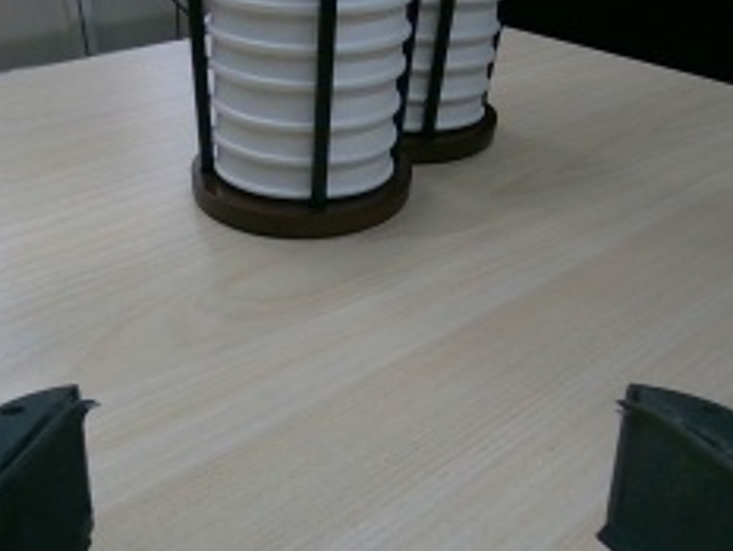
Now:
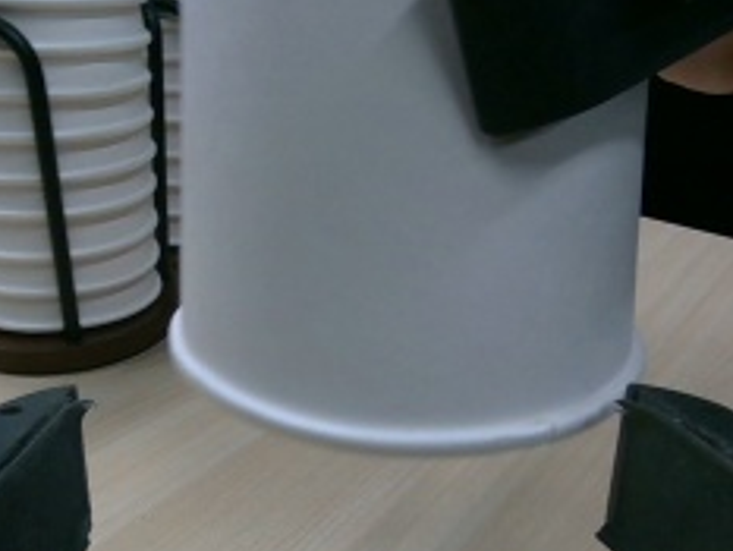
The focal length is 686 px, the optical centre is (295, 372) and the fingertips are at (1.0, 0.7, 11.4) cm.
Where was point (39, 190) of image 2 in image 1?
[312, 60]
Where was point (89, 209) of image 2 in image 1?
[357, 81]
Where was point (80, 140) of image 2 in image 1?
[360, 12]
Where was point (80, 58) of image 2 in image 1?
out of view
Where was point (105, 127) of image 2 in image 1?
[381, 1]
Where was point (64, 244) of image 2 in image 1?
[327, 114]
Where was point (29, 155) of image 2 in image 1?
[308, 26]
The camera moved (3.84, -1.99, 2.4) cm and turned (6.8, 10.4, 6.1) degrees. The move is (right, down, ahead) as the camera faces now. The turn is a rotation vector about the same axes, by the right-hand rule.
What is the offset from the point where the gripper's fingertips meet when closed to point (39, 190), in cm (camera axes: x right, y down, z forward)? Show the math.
In image 1: (312, 60)
Lens distortion: small
Without the rotation = (312, 60) rotated by (-6.8, -10.4, -6.1) degrees = (160, 156)
Parallax in x = 160 − 39 = 121 px
Pixels from centre = 160 − 295 = -135 px
Depth = (focal length × move right − pixels from centre × move ahead) / parallax = (686 × 3.84 − (-135) × 2.4) / 121 = (2634.24 − (-324)) / 121 = 2958.24 / 121 = 24.4 cm
Right of the camera = (x − centre x) × depth / focal length = (39 − 295) × 24.4 / 686 = -9.1 cm
Down from the camera = (y − centre y) × depth / focal length = (190 − 372) × 24.4 / 686 = -6.5 cm
Offset = (right, down, depth) − fingertips = (-9.1, -6.5, 24.4) − (1.0, 0.7, 11.4) = (-10.1, -7.2, 13.0) cm
Is that point where the fingertips would close? no
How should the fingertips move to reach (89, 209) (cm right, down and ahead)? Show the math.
In image 1: (357, 81)
Lens distortion: small
Without the rotation = (357, 81) rotated by (-6.8, -10.4, -6.1) degrees = (206, 174)
Parallax in x = 206 − 89 = 117 px
Pixels from centre = 206 − 295 = -89 px
Depth = (focal length × move right − pixels from centre × move ahead) / parallax = (686 × 3.84 − (-89) × 2.4) / 117 = (2634.24 − (-213.6)) / 117 = 2847.84 / 117 = 24.3 cm
Right of the camera = (x − centre x) × depth / focal length = (89 − 295) × 24.3 / 686 = -7.3 cm
Down from the camera = (y − centre y) × depth / focal length = (209 − 372) × 24.3 / 686 = -5.8 cm
Offset = (right, down, depth) − fingertips = (-7.3, -5.8, 24.3) − (1.0, 0.7, 11.4) = (-8.3, -6.5, 12.9) cm
Is that point where the fingertips would close? no
